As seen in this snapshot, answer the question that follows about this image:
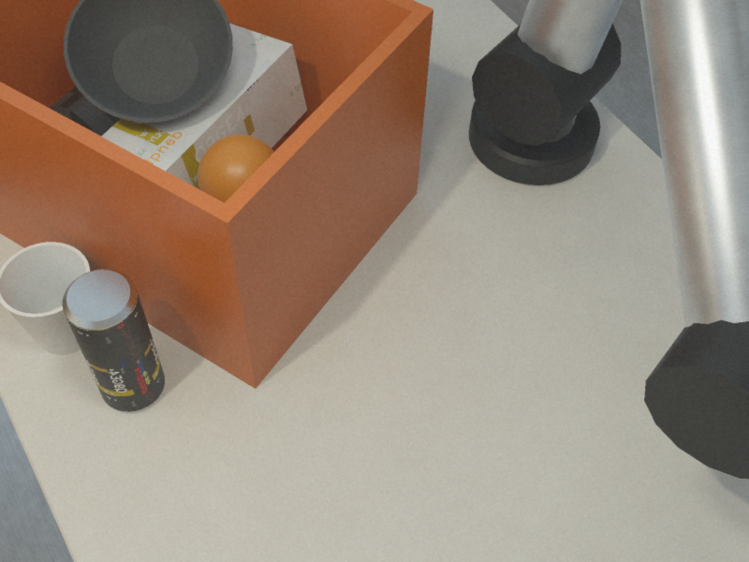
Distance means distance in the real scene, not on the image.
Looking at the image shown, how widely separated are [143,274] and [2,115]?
15.8 cm

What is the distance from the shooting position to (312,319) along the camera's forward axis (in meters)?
0.81

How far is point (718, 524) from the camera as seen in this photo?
0.71m

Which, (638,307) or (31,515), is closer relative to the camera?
(638,307)

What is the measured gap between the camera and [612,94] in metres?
2.05

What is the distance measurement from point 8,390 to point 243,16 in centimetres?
38.7

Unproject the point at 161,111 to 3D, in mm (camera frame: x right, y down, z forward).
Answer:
(-170, -135, 738)

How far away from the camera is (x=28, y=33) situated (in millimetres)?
874

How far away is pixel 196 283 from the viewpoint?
691 millimetres

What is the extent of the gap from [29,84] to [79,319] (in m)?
0.36

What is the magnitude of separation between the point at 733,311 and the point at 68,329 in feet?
1.66

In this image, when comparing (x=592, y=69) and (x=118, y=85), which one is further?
(x=592, y=69)

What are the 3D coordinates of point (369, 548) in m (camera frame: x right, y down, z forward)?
(-0.004, 0.202, 0.698)

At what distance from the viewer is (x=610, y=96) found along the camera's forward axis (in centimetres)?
204.7

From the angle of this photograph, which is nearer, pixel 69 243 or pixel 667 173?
pixel 667 173

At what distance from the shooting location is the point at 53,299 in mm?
805

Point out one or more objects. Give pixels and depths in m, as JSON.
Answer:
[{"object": "can", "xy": [114, 338], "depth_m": 0.667}, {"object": "cup", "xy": [42, 291], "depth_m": 0.793}]

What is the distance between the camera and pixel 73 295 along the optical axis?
664 millimetres
